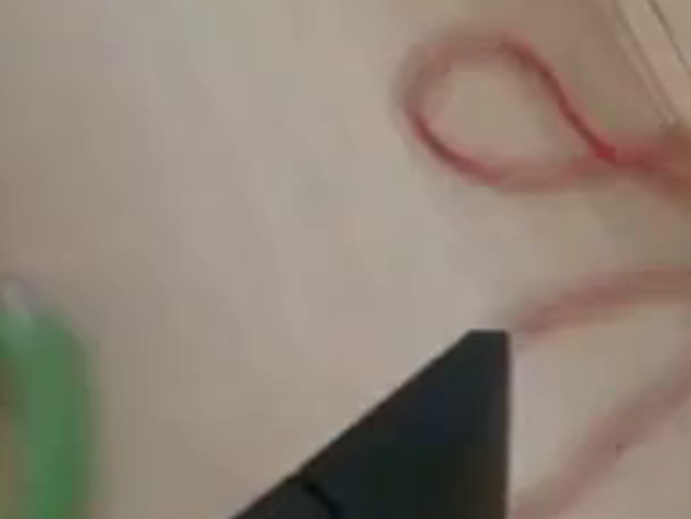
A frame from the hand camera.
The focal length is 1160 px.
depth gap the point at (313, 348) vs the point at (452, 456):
13.8 centimetres.
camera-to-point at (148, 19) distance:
24.7 centimetres.
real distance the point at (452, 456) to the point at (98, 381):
15.6 centimetres.
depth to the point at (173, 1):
24.7 centimetres.
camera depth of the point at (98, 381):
22.5 centimetres.
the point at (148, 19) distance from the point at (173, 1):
0.6 centimetres.
